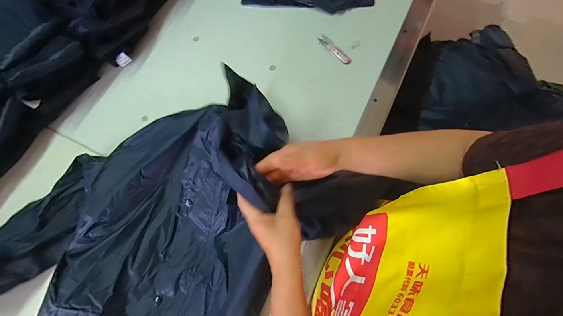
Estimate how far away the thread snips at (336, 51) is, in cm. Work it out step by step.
Opposite edges: (317, 37), (348, 64)
True span ≈ 10.0 cm
Apparent span = √((348 − 317)² + (64 − 37)²) = 41 px
Focal length ≈ 250 px
Distance = focal length × true span ÷ apparent span = 250 × 10.0 ÷ 41 = 61.0 cm
